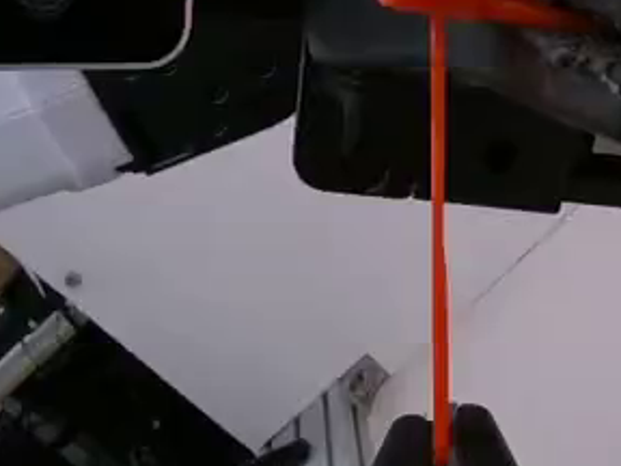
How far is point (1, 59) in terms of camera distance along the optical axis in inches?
4.95

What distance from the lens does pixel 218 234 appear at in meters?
0.831

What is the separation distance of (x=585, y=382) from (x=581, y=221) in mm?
213

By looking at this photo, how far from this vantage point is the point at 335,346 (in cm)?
87.8

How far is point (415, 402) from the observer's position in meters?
0.812

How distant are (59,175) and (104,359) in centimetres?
172.9

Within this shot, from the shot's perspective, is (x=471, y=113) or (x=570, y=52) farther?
(x=471, y=113)

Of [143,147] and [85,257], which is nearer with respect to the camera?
[143,147]

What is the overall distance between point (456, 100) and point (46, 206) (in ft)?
2.373

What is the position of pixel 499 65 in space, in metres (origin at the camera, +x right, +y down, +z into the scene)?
(0.016, -0.014, 0.070)

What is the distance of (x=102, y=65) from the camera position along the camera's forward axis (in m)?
0.131

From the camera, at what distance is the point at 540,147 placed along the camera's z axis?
144 millimetres

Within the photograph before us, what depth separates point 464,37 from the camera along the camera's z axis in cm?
7.6

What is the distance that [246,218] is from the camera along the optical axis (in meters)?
0.826

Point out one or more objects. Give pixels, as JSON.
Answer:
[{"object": "red-orange cable tie", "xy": [436, 244]}]

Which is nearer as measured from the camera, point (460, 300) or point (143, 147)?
point (143, 147)

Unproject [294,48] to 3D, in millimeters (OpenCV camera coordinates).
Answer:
(-4, -44, 201)

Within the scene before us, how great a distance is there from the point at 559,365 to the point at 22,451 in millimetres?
1730
